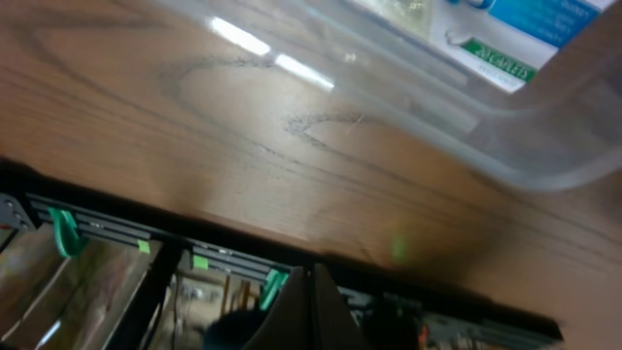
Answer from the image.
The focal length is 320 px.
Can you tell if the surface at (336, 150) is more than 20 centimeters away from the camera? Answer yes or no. yes
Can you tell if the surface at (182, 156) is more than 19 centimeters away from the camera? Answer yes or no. yes
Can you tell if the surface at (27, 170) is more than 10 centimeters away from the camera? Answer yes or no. yes
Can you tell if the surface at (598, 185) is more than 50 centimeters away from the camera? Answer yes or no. no
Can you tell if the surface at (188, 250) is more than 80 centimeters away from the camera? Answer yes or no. no
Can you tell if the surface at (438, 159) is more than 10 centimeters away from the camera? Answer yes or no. yes
